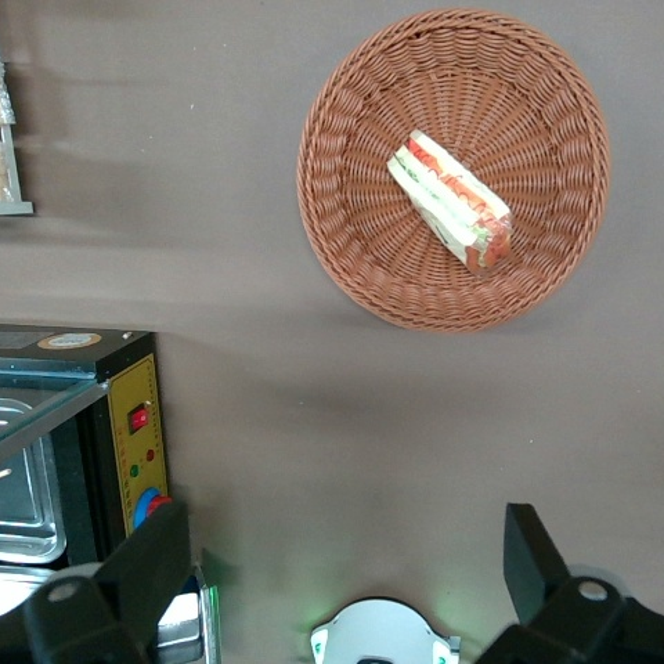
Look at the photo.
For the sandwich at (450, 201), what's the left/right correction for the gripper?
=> Right: 6.5 cm.
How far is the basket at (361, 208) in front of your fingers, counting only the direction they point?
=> Approx. 42.5 cm.
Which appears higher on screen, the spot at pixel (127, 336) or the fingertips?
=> The spot at pixel (127, 336).
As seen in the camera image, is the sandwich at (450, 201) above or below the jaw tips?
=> Above.
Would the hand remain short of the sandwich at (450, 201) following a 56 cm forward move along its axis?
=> Nope.
